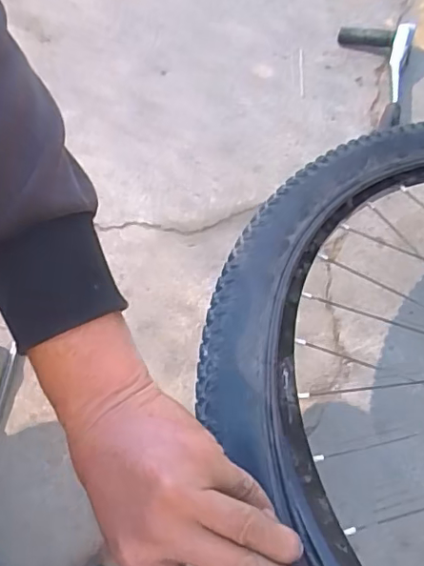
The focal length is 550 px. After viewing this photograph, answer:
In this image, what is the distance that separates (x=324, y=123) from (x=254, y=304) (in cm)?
45.4

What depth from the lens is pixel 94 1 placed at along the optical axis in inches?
33.08

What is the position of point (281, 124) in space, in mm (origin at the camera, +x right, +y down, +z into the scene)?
(91, -206, 753)

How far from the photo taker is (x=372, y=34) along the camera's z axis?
80.5cm

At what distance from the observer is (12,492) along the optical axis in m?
0.540

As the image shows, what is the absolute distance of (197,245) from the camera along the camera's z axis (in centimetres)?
67.2

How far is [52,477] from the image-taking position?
549mm

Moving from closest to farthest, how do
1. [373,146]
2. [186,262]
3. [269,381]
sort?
[269,381]
[373,146]
[186,262]

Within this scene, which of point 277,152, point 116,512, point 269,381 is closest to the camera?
point 116,512

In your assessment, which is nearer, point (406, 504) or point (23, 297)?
point (23, 297)

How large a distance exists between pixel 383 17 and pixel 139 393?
73.9 cm

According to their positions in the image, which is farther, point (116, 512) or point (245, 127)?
point (245, 127)

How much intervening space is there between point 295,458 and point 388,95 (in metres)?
0.593

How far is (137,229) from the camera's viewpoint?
2.241 ft

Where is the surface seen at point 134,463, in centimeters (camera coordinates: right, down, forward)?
(-3.9, 9.1, 26.4)

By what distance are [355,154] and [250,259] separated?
0.552 feet

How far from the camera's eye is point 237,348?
35.6cm

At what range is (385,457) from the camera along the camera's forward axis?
554mm

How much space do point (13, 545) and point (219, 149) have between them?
1.724 ft

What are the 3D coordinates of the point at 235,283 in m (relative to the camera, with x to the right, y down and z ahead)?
(0.017, 0.003, 0.393)

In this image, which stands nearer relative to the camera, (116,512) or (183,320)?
(116,512)

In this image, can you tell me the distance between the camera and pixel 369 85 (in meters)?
0.771

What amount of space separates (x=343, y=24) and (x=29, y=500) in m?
0.753
